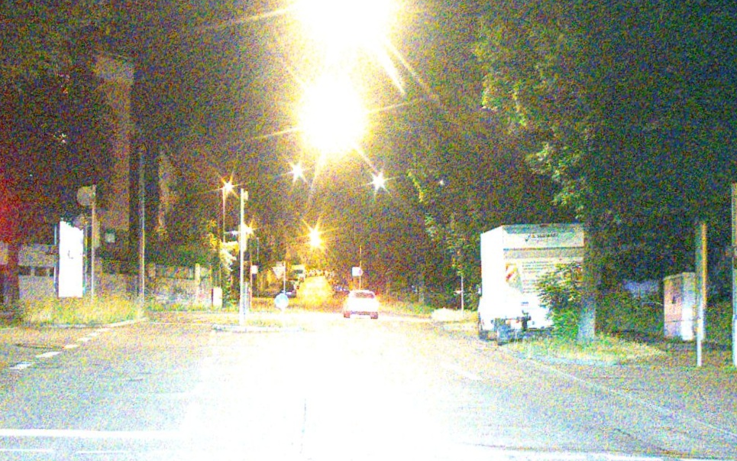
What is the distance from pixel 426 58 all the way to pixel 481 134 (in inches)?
125

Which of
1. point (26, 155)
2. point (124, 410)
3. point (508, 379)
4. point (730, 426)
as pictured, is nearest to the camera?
point (730, 426)

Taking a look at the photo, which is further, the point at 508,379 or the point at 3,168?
the point at 3,168

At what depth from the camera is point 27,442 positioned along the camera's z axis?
38.9 feet

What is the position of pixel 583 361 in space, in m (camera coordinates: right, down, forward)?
(4.39, 2.54, 25.15)

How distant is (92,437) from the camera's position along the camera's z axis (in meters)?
12.3

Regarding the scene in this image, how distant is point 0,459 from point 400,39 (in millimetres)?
35154

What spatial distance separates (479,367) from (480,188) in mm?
22172

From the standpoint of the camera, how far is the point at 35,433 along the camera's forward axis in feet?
41.0

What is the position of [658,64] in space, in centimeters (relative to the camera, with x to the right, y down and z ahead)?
(670, -364, 2877)

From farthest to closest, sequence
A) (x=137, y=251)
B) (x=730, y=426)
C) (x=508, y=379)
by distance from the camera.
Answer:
(x=137, y=251) > (x=508, y=379) > (x=730, y=426)

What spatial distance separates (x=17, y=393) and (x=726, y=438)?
9.40 m

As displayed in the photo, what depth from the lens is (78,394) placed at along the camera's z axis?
55.0 feet

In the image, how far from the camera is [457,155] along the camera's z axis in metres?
43.5

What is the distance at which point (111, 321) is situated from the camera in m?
38.7

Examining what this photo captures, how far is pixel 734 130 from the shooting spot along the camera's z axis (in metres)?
28.3

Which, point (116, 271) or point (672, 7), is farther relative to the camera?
point (116, 271)

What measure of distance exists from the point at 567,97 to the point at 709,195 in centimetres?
415

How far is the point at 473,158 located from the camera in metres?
42.3

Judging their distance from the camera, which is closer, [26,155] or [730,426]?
[730,426]

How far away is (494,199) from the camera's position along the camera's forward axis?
1686 inches

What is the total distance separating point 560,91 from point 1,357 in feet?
43.2

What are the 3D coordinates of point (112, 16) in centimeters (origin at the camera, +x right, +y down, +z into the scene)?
(-474, -376, 2288)
